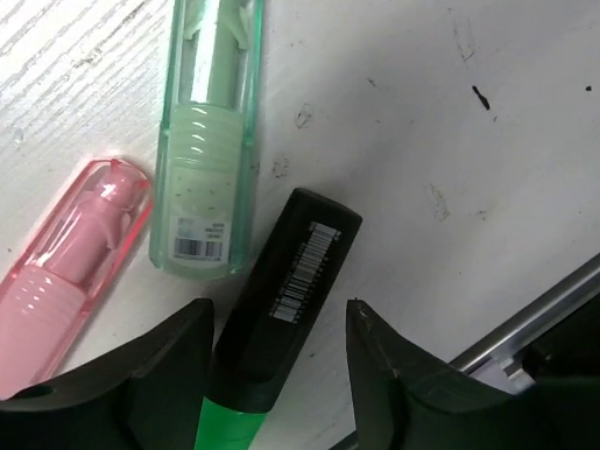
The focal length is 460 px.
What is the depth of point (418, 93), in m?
0.135
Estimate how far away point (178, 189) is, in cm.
12.3
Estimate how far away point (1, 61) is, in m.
0.117
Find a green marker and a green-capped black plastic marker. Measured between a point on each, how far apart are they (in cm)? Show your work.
Green marker: at (205, 174), depth ≈ 12.3 cm
Green-capped black plastic marker: at (304, 253), depth ≈ 13.3 cm
Offset in the image plane ≈ 3.4 cm
Depth offset = 13.3 - 12.3 = 1.0 cm
Distance = sqrt(offset in the image plane^2 + depth offset^2) = sqrt(3.4^2 + 1.0^2) = 3.5 cm
